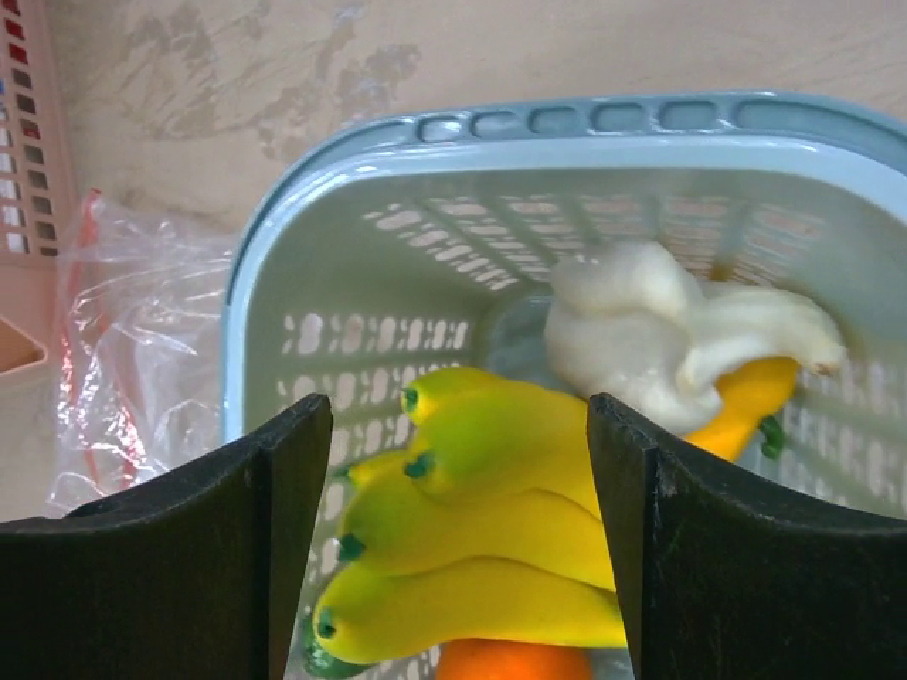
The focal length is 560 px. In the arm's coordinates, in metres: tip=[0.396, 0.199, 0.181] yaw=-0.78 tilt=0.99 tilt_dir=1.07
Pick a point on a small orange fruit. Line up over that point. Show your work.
Small orange fruit: pixel (468, 659)
Where the gripper would land: (500, 400)
Error right in the image: about -0.030 m
Error up in the image: about -0.108 m
Image right, in the arm's axes = (cos(yaw), sin(yaw)) = (cos(-0.78), sin(-0.78)) = (0.711, -0.703)
Image up, in the arm's axes = (-sin(yaw), cos(yaw)) = (0.703, 0.711)
Move = error right * image right + error up * image up = -0.030 * (0.711, -0.703) + (-0.108) * (0.703, 0.711) = (-0.097, -0.056) m
Goal = tip + move = (0.396, 0.199) + (-0.097, -0.056) = (0.299, 0.143) m
Length of the move = sqrt((-0.097)^2 + (-0.056)^2) = 0.112 m
Lined up before moving (within 0.02 m)? 0.112 >= 0.02, so no
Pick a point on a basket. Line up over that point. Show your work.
Basket: pixel (394, 261)
Where the gripper would land: (500, 400)
Error right in the image: about -0.044 m
Error up in the image: about 0.050 m
Image right, in the arm's axes = (cos(yaw), sin(yaw)) = (cos(-0.78), sin(-0.78)) = (0.711, -0.703)
Image up, in the arm's axes = (-sin(yaw), cos(yaw)) = (0.703, 0.711)
Move = error right * image right + error up * image up = -0.044 * (0.711, -0.703) + 0.050 * (0.703, 0.711) = (0.004, 0.066) m
Goal = tip + move = (0.396, 0.199) + (0.004, 0.066) = (0.400, 0.265) m
Length of the move = sqrt(0.004^2 + 0.066^2) = 0.066 m
Lined up before moving (within 0.02 m)? 0.066 >= 0.02, so no
